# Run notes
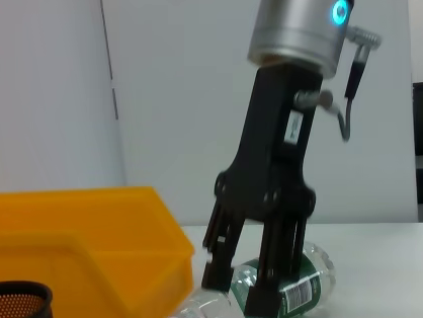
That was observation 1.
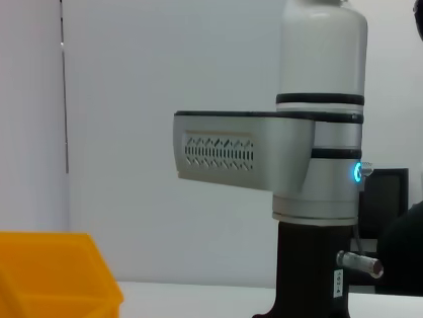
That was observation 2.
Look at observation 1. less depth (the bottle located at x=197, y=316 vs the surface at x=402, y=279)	bottle located at x=197, y=316
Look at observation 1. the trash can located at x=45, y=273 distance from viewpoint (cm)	43.6
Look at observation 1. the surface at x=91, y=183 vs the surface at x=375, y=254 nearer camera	surface at x=375, y=254
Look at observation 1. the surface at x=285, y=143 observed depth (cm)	36.7
